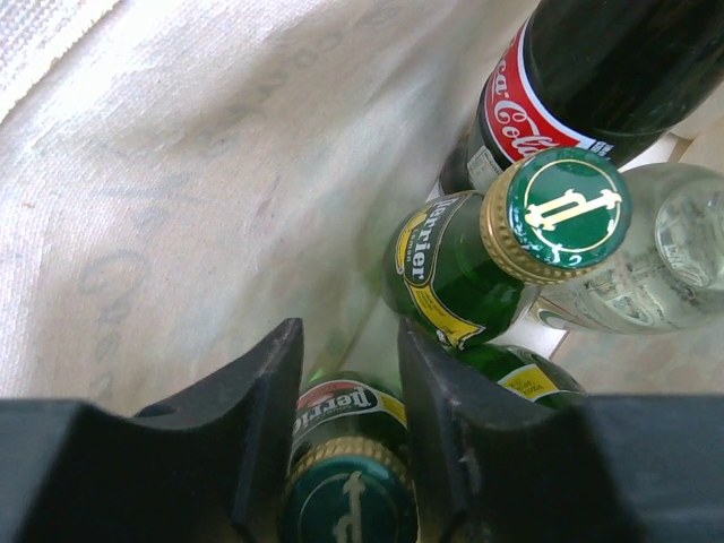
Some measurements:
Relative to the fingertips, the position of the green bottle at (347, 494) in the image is lower.
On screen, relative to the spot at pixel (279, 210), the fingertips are lower.
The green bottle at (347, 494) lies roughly 0.06 metres from the fingertips.
